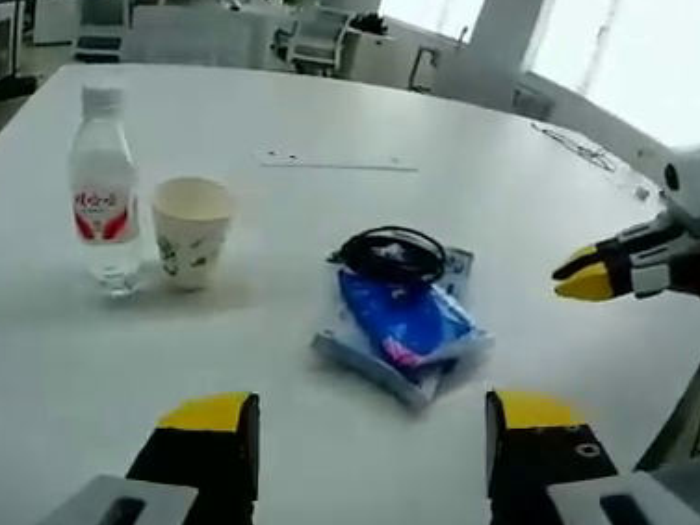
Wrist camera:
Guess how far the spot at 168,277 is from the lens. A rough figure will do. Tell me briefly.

The spot at 168,277 sits 32 centimetres from the camera.

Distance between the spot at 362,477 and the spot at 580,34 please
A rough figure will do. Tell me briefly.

The Euclidean distance from the spot at 362,477 to the spot at 580,34 measures 301 centimetres.

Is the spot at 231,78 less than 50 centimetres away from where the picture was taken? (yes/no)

No.

